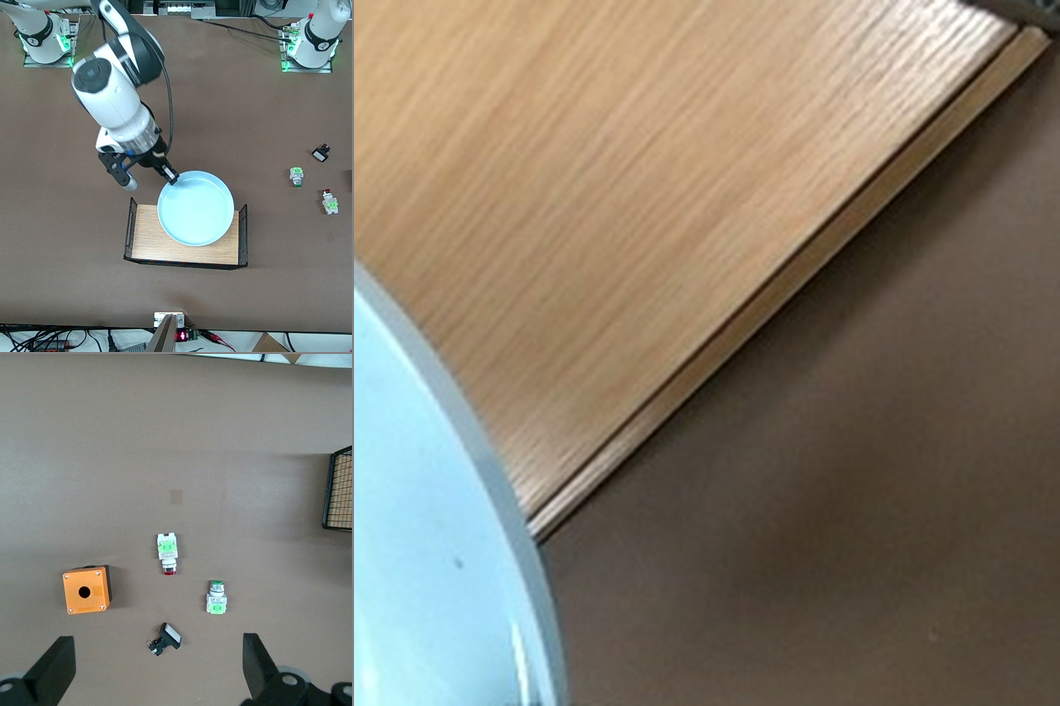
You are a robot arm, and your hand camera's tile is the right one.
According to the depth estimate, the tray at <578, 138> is 28.7 centimeters from the camera.
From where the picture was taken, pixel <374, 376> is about 16.6 centimeters away.
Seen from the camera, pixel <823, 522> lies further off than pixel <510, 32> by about 18.3 centimeters.
